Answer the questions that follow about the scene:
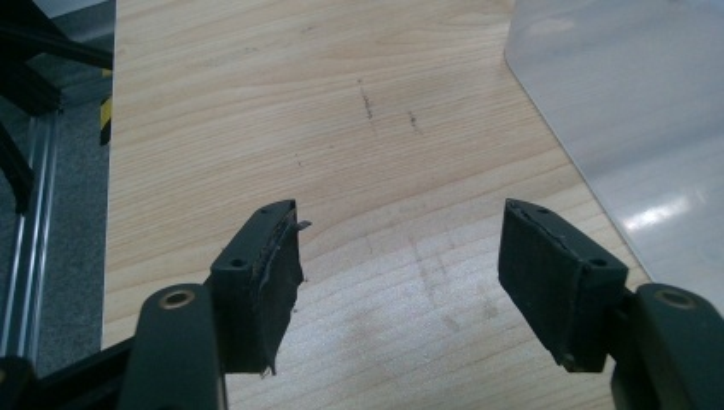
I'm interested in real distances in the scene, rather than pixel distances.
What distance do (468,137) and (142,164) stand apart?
0.587 feet

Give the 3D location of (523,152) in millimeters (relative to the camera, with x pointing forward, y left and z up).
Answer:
(179, -78, 25)

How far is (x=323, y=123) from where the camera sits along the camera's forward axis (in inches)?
7.99

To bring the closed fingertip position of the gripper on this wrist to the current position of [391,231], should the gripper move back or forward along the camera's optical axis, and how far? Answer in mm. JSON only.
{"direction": "forward", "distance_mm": 57}

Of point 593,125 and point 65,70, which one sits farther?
point 65,70

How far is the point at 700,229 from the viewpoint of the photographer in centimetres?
15.3

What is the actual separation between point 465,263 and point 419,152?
0.198 feet

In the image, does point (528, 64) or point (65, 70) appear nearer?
point (528, 64)

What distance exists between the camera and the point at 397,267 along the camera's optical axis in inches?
6.42

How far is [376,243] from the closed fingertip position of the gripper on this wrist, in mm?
57

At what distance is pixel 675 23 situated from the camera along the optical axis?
0.20m

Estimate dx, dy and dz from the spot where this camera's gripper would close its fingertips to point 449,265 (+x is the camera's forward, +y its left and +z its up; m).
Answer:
(0.047, -0.028, -0.019)

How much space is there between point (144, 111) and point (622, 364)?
25.5 centimetres

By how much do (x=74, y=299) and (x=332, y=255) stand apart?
95.4 centimetres

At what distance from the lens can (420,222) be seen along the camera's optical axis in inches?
6.71

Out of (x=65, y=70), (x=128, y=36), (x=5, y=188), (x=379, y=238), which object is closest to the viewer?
(x=379, y=238)

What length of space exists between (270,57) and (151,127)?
0.08m

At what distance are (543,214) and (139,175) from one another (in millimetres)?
204

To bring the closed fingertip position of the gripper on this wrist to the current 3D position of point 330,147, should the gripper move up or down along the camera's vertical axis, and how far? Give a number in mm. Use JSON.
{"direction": "up", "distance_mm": 37}

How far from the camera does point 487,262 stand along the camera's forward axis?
0.16m

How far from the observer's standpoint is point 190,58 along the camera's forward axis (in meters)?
0.24

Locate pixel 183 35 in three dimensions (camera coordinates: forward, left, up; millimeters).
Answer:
(252, 122, 116)

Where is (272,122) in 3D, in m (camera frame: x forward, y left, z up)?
(0.208, 0.051, 0.046)

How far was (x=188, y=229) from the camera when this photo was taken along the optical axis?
0.609 ft

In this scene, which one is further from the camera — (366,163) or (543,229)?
(366,163)

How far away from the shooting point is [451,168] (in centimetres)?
18.1

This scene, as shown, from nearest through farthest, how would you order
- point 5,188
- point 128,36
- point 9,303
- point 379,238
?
point 379,238 → point 128,36 → point 9,303 → point 5,188
